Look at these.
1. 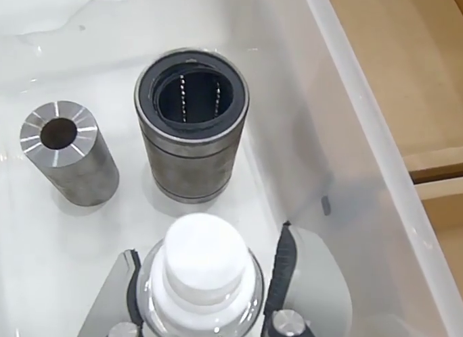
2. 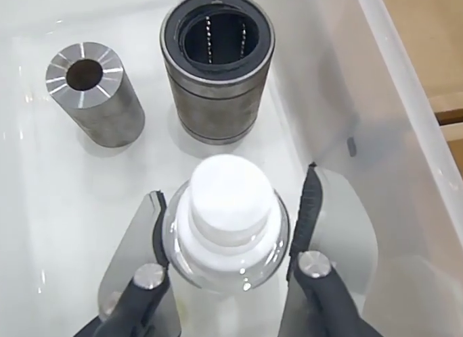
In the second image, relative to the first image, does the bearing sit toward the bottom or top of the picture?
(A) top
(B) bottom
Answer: A
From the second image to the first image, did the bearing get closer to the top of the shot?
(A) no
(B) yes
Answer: A
